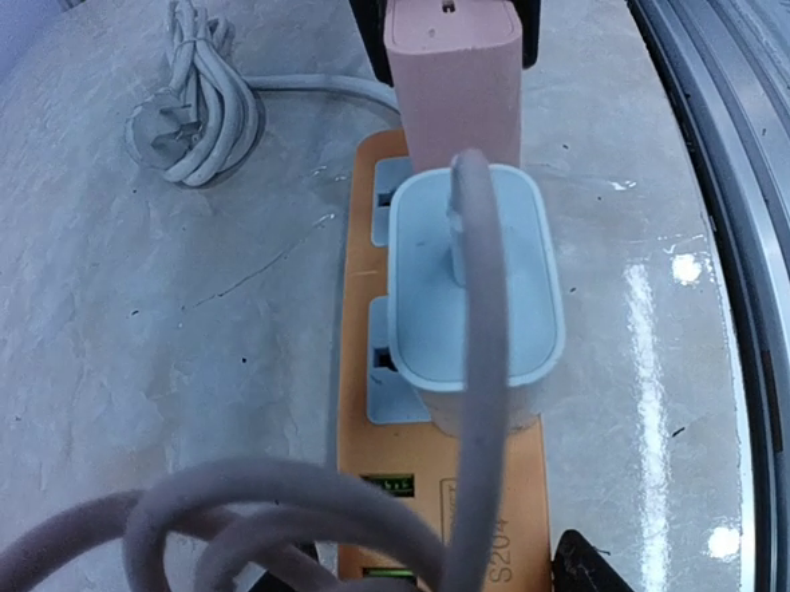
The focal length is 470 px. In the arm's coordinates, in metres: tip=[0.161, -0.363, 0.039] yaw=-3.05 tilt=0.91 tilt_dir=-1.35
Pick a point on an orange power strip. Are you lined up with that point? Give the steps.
Orange power strip: pixel (522, 536)
Where the gripper would land, going straight down: (454, 548)
Error right in the picture ~ 0.019 m
Error up in the picture ~ 0.003 m
Picture right, in the arm's axes = (cos(yaw), sin(yaw)) = (cos(-3.05), sin(-3.05)) = (-0.996, -0.091)
Picture up, in the arm's axes = (-sin(yaw), cos(yaw)) = (0.091, -0.996)
Move = error right * picture right + error up * picture up = 0.019 * (-0.996, -0.091) + 0.003 * (0.091, -0.996) = (-0.019, -0.005) m
Target = tip + move = (0.161, -0.363) + (-0.019, -0.005) = (0.142, -0.368) m
Distance to move = sqrt((-0.019)**2 + (-0.005)**2) = 0.01965 m
Lined up (within 0.02 m)? 0.01965 < 0.02, so yes
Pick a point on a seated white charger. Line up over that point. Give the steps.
Seated white charger: pixel (418, 295)
Where the gripper would land, going straight down: (454, 548)
Error right in the picture ~ 0.005 m (measured in the arm's xy plane; from this camera angle, the point appears left of the landing spot)
Error up in the picture ~ 0.040 m
Picture right, in the arm's axes = (cos(yaw), sin(yaw)) = (cos(-3.05), sin(-3.05)) = (-0.996, -0.091)
Picture up, in the arm's axes = (-sin(yaw), cos(yaw)) = (0.091, -0.996)
Move = error right * picture right + error up * picture up = 0.005 * (-0.996, -0.091) + 0.040 * (0.091, -0.996) = (-0.001, -0.040) m
Target = tip + move = (0.161, -0.363) + (-0.001, -0.040) = (0.160, -0.403) m
Distance to move = sqrt((-0.001)**2 + (-0.040)**2) = 0.040 m
Lined up before the move (within 0.02 m)? 0.040 >= 0.02, so no
